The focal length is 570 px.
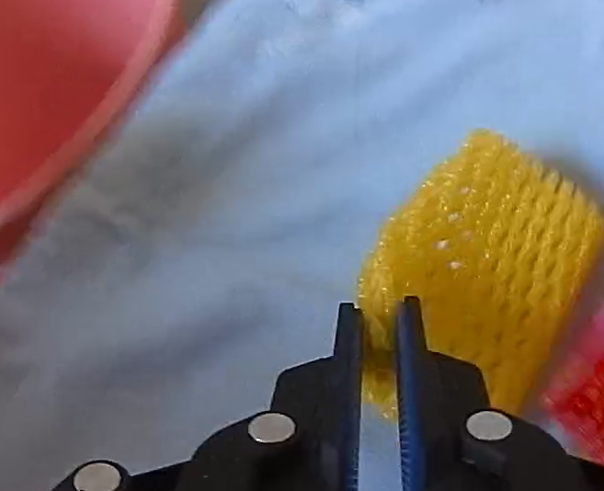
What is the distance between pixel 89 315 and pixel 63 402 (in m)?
0.031

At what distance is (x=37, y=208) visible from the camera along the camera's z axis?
0.688 ft

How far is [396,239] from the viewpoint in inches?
5.33

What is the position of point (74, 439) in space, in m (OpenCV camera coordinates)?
(-0.075, 0.064, 0.167)

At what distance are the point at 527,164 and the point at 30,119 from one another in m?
0.371

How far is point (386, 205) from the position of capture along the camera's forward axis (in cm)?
17.6

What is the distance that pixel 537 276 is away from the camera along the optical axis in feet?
0.431

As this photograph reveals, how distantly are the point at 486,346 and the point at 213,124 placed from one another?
0.424 feet

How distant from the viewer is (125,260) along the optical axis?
0.628 ft

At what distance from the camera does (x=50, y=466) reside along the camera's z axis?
6.47 inches

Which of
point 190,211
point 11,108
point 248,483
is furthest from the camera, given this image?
point 11,108

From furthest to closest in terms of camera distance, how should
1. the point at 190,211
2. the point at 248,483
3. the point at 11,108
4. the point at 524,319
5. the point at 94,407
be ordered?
the point at 11,108
the point at 190,211
the point at 94,407
the point at 524,319
the point at 248,483

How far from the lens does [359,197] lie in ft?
0.592

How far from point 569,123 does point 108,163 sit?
0.544ft

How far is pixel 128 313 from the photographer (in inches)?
7.17

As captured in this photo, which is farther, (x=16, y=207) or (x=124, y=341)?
(x=16, y=207)

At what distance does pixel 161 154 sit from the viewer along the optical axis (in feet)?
0.670

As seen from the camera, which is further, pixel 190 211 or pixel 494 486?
pixel 190 211

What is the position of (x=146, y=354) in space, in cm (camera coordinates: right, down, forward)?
(-5.0, 3.5, 17.5)

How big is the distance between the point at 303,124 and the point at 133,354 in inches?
3.87

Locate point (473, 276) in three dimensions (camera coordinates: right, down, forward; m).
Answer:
(0.041, 0.008, 0.132)

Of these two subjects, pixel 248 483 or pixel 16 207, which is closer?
pixel 248 483

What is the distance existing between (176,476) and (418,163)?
5.19 inches
